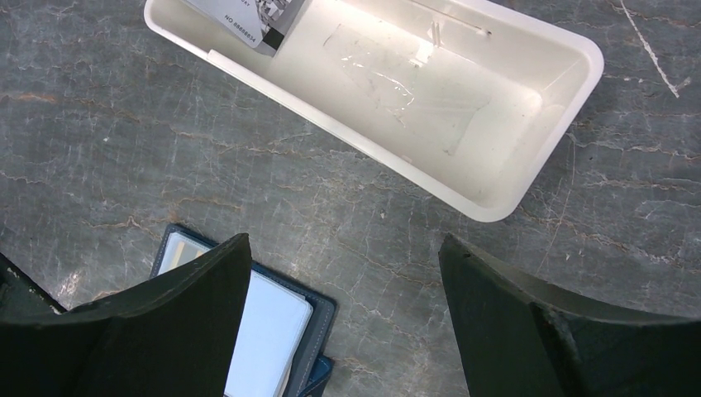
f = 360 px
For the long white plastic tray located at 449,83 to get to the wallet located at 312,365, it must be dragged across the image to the left.
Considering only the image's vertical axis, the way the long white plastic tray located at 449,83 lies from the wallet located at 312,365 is up.
